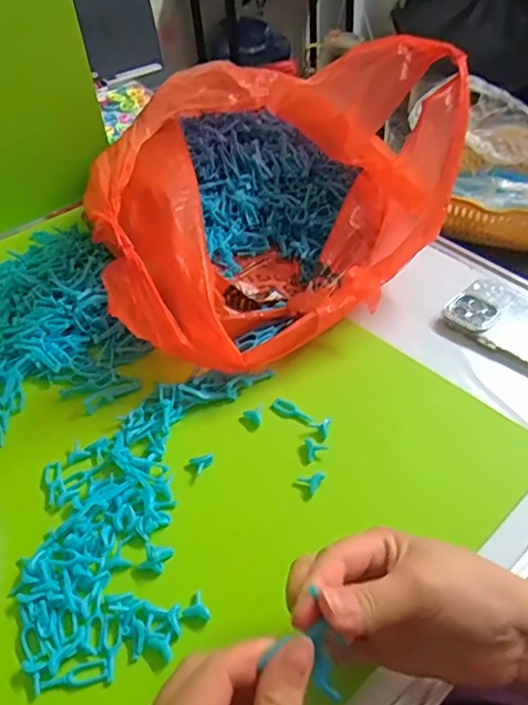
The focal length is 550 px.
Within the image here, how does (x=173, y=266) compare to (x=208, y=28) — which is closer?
(x=173, y=266)

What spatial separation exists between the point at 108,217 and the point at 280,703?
1.150ft

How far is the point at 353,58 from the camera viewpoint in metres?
0.582

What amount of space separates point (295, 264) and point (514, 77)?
128.2cm

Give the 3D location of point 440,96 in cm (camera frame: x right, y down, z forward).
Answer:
(15.9, -23.1, 50.2)

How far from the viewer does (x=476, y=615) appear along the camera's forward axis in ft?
0.887

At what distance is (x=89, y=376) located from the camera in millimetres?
493

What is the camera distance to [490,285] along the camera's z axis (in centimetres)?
55.0

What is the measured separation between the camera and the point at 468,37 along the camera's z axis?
1.541m

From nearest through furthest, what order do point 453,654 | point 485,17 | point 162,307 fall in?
1. point 453,654
2. point 162,307
3. point 485,17

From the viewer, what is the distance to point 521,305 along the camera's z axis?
1.742 feet

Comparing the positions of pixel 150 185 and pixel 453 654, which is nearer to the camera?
pixel 453 654

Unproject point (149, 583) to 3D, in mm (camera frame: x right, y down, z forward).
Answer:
(-76, 153, 368)

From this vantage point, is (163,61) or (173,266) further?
(163,61)

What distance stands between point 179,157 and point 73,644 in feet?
1.425

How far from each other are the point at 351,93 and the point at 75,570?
52.9cm

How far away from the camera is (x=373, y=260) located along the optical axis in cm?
58.2

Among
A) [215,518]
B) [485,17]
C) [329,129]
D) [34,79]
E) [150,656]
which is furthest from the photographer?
[485,17]

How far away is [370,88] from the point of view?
1.901 feet

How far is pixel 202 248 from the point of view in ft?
1.596

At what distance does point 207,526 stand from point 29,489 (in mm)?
141

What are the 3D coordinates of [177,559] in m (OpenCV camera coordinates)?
(-0.059, 0.141, 0.379)

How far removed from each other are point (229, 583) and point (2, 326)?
32.7 centimetres
